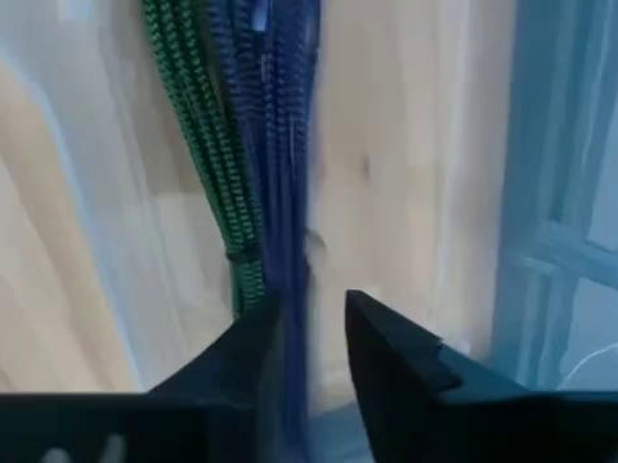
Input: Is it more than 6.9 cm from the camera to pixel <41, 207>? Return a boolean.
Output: True
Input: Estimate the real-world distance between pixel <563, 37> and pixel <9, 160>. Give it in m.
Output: 0.198 m
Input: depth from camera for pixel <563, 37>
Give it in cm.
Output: 16.1 cm
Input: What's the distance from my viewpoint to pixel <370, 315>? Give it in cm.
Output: 8.9 cm
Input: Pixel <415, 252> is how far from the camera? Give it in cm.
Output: 18.9 cm
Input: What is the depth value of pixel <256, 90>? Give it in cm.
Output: 12.6 cm
